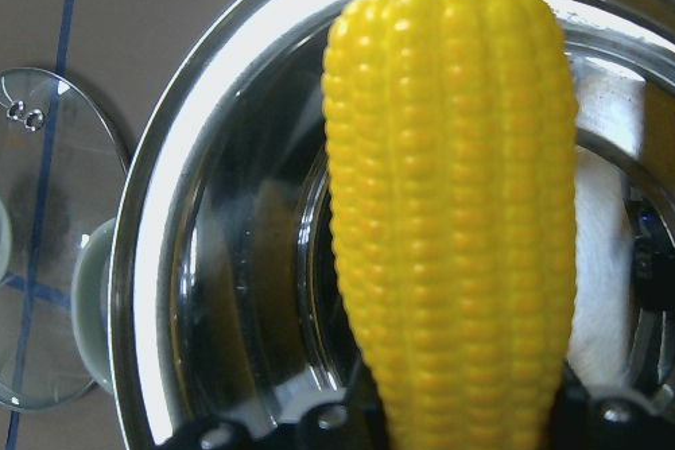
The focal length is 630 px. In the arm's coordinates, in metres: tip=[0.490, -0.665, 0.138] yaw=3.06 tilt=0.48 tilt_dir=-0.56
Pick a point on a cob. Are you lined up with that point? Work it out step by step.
Cob: pixel (449, 107)
Going straight down, the gripper lands at: (454, 360)
Gap right in the image ≈ 0.020 m
Gap up in the image ≈ 0.057 m
Image right, in the arm's axes = (cos(yaw), sin(yaw)) = (cos(3.06), sin(3.06)) = (-0.997, 0.082)
Image up, in the arm's axes = (-sin(yaw), cos(yaw)) = (-0.082, -0.997)
Move = gap right · image right + gap up · image up = 0.020 · (-0.997, 0.082) + 0.057 · (-0.082, -0.997) = (-0.025, -0.055) m
Goal = tip + move = (0.490, -0.665) + (-0.025, -0.055) = (0.465, -0.720) m
Length of the move = √((-0.025)² + (-0.055)²) = 0.060 m
Lined up (within 0.02 m)? 0.060 ≥ 0.02, so no
